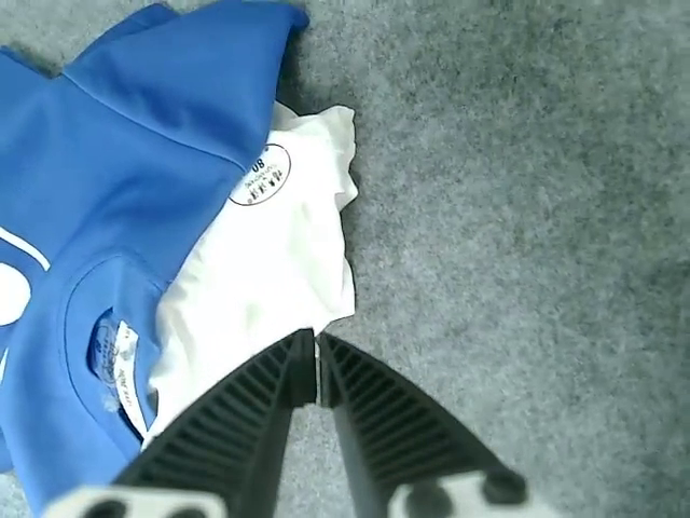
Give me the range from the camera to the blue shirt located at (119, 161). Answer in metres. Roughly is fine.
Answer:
The camera is 0.21 m from the blue shirt located at (119, 161).
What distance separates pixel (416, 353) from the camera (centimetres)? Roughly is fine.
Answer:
About 25 cm.
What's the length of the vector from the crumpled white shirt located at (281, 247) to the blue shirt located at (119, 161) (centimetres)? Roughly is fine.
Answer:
I'd say 8 cm.
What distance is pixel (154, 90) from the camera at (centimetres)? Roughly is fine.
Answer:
Maybe 20 cm.
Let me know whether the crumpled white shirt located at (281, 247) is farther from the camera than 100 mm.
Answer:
Yes.
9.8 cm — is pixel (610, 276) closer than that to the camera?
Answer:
No.
